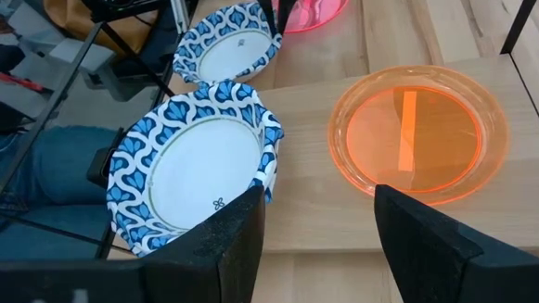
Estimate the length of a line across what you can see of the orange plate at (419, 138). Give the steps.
True span ≈ 16.1 cm
Edges: (330, 118), (507, 148)
Span in the image = sqrt((507 - 330)^2 + (148 - 118)^2) = 180 px
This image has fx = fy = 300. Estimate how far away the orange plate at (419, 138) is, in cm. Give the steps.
Distance from the camera = focal length * true span / span in the image = 300 * 16.1 / 180 = 26.8 cm
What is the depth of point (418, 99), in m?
0.305
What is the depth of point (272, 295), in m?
0.296
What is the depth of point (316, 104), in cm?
34.8
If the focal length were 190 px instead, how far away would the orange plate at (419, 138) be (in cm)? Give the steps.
Distance from the camera = focal length * true span / span in the image = 190 * 16.1 / 180 = 17.0 cm
